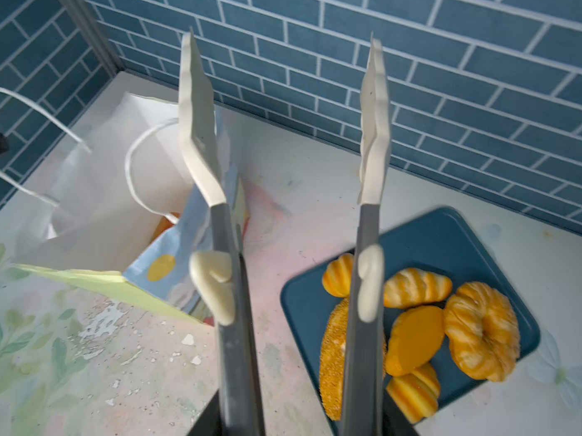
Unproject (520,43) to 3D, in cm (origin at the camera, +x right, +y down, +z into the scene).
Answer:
(29.3, -20.7, 36.8)

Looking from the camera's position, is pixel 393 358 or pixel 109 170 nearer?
pixel 109 170

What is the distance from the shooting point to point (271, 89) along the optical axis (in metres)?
0.61

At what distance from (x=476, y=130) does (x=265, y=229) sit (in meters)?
0.41

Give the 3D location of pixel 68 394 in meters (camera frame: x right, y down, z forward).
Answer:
(-0.363, 0.271, 0.448)

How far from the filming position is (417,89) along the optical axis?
47.3 cm

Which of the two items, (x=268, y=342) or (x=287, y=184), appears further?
(x=287, y=184)

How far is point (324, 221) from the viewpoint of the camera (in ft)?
1.85

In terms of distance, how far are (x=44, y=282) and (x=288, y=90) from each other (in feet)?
1.92

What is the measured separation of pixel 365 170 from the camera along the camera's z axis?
3.61 inches

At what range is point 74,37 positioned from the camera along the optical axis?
27.30 inches

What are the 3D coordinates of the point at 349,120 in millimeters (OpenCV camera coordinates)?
(120, -184, 584)

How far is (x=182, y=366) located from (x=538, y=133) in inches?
26.50

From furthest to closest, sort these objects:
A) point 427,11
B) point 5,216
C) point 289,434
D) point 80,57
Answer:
point 80,57 > point 5,216 > point 289,434 > point 427,11

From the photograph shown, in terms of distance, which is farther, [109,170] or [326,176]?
[326,176]

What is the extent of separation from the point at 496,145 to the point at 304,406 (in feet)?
1.71

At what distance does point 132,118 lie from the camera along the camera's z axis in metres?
0.36

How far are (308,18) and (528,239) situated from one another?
551 mm

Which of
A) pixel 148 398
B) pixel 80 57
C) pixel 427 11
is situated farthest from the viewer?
pixel 80 57

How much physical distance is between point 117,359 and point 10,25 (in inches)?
24.89

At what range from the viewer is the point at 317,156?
63.1cm

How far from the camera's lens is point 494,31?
0.37 m

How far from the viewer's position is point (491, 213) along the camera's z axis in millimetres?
563
